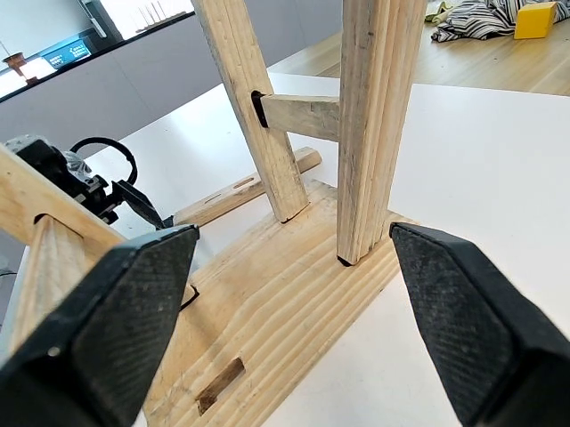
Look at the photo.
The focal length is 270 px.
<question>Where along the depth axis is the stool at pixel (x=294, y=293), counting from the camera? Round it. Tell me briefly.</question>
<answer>Roughly 9 inches.</answer>
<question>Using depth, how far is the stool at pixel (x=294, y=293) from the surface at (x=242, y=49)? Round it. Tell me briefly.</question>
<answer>It's about 7 inches.</answer>
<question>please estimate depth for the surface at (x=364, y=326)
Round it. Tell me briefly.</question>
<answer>Looks like 8 inches.</answer>
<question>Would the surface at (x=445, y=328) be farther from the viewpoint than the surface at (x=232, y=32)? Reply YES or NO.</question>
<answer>NO</answer>
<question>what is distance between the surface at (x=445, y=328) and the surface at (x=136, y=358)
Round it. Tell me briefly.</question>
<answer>The distance is about 3 inches.</answer>
